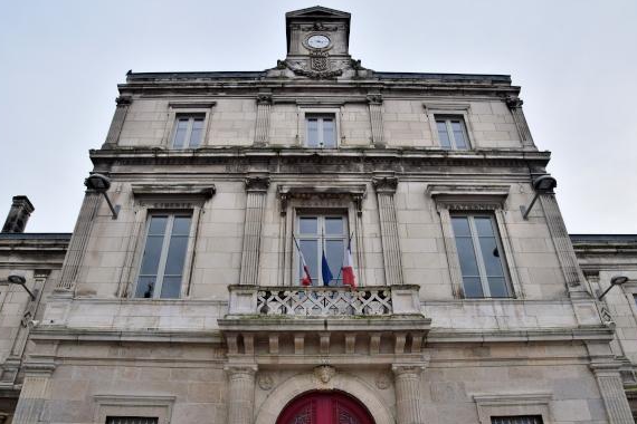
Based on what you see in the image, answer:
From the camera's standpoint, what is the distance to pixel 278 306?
10149 millimetres

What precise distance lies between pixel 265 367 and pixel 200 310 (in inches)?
82.4

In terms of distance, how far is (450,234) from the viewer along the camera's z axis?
477 inches

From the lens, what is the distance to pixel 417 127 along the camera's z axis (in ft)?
47.3

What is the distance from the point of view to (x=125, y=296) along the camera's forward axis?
1101 cm

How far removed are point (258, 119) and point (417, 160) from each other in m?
5.10

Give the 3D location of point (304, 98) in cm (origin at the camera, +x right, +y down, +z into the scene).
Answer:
(-46, -373, 1495)

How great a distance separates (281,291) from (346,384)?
8.17 ft

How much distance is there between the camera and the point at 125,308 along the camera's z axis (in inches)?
420

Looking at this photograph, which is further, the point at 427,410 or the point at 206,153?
the point at 206,153

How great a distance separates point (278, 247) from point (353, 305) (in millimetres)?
2665

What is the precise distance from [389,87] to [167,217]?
27.3 feet

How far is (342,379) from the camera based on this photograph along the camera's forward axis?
983cm

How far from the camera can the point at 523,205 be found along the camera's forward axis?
1265cm

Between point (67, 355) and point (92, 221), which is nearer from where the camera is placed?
point (67, 355)

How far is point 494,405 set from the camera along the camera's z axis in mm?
9696

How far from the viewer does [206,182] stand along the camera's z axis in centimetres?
1293

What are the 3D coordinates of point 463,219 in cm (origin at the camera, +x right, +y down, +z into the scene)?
(402, 20, 1264)

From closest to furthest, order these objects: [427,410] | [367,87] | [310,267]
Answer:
[427,410]
[310,267]
[367,87]

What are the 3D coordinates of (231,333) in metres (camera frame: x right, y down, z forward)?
(-1.87, 2.61, 9.70)

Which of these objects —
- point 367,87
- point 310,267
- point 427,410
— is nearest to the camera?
point 427,410

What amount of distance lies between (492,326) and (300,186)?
6.02 m

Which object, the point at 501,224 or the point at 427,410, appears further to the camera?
the point at 501,224
